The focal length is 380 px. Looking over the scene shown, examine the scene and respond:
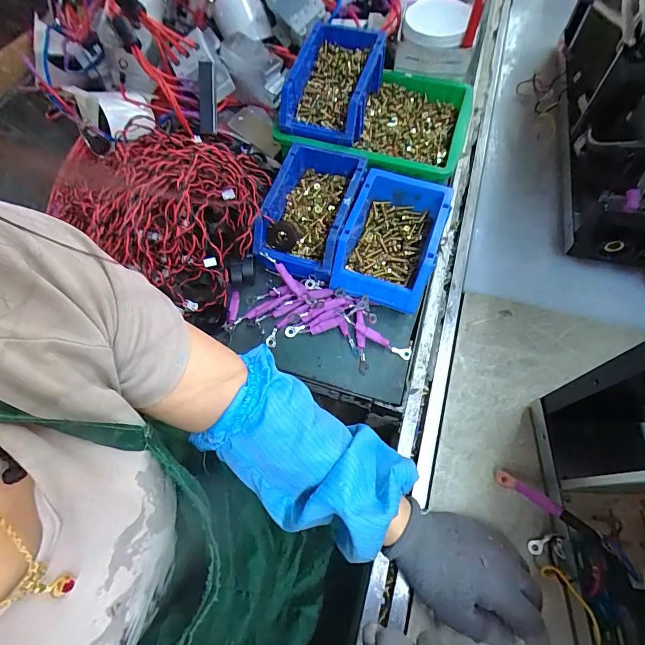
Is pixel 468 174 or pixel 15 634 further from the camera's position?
pixel 468 174

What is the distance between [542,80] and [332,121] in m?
0.44

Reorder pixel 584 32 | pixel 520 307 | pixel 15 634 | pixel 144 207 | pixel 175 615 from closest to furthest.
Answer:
1. pixel 15 634
2. pixel 175 615
3. pixel 144 207
4. pixel 520 307
5. pixel 584 32

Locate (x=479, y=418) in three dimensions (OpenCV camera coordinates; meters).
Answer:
(0.179, 0.109, 0.435)

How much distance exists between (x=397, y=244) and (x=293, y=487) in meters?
0.31

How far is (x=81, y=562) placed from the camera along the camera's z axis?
20.9 centimetres

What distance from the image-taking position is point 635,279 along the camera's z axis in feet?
1.62

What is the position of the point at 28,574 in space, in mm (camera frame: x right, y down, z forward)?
(-143, 122, 186)

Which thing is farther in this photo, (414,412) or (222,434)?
(414,412)

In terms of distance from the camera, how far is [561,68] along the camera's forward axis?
66.5cm

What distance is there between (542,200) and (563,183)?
0.110 feet

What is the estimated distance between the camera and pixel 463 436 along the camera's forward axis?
0.43m

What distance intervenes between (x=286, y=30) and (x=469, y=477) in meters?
0.67

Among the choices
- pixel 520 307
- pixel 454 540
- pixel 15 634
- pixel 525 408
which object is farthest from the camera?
pixel 520 307

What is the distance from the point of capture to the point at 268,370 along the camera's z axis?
0.35 meters

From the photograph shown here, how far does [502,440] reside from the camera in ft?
1.39

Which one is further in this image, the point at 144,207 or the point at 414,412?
the point at 414,412

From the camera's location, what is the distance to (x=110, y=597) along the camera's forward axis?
0.22 m

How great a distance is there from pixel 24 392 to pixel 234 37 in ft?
2.07

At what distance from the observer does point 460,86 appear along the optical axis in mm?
553

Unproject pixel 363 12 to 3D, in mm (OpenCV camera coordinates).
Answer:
(66, -500, 617)

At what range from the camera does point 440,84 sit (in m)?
0.58

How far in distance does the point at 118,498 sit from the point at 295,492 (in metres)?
0.17
